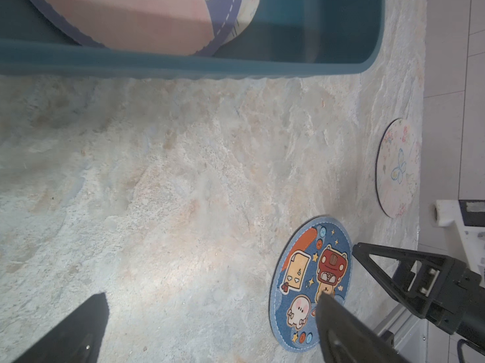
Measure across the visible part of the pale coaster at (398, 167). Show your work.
Actual size ≈ 17.4 cm
Edge pixels: (392, 218), (402, 118)
Size in the image = √((402 − 392)² + (218 − 118)²) = 100 px
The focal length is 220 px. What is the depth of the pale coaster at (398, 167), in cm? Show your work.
Distance from the camera = focal length × actual size ÷ size in the image = 220 × 17.4 ÷ 100 = 38.3 cm
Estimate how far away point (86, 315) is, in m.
0.077
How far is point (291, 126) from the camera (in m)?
0.260
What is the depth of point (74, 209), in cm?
15.5
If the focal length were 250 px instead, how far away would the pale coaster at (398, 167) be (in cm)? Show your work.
Distance from the camera = focal length × actual size ÷ size in the image = 250 × 17.4 ÷ 100 = 43.5 cm
